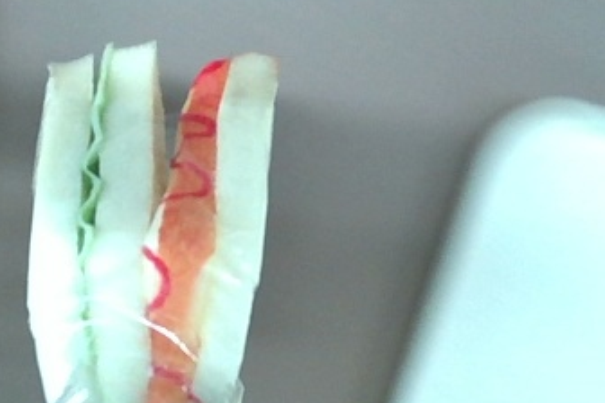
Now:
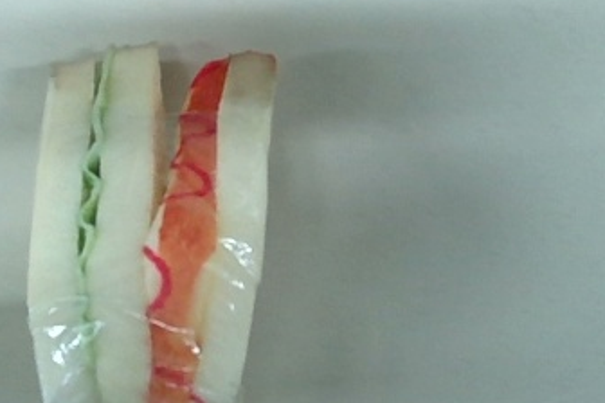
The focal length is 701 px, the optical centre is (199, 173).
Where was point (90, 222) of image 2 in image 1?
moved
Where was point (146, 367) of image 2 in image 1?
moved
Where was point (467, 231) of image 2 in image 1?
out of view
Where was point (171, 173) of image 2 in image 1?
moved
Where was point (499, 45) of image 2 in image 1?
out of view
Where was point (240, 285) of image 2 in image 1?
moved
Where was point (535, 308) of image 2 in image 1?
out of view
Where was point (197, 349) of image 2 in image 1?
moved
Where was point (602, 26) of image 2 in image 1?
out of view
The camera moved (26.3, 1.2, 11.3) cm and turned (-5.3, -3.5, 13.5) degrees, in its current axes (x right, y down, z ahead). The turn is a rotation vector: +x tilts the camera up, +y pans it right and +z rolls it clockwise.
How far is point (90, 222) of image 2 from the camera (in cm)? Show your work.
Same point in image 1: it moved, so can't triangulate
Depth by eye ≈ 13.6 cm
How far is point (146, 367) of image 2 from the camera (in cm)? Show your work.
Same point in image 1: it moved, so can't triangulate
Depth by eye ≈ 12.4 cm
